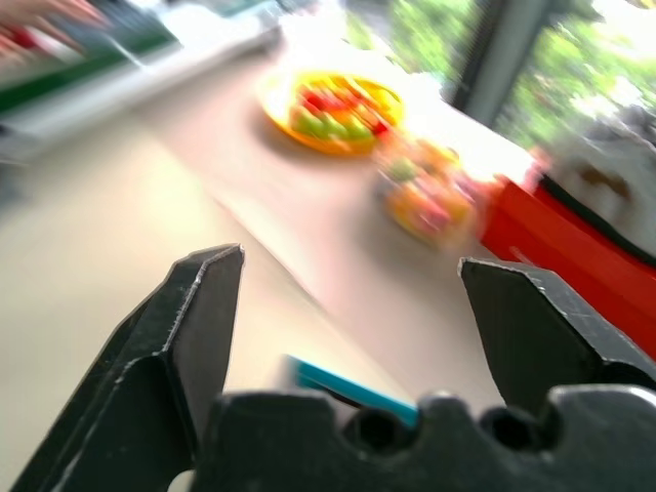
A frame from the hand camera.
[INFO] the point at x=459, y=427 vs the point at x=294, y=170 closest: point at x=459, y=427
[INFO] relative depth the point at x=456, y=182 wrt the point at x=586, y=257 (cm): 6.9
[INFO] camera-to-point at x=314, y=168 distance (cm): 51.1
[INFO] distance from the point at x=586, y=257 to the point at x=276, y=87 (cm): 43.4
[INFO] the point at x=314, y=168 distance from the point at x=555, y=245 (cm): 28.2
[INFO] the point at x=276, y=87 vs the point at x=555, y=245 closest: point at x=555, y=245
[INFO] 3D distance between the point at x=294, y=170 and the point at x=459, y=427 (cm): 47.4
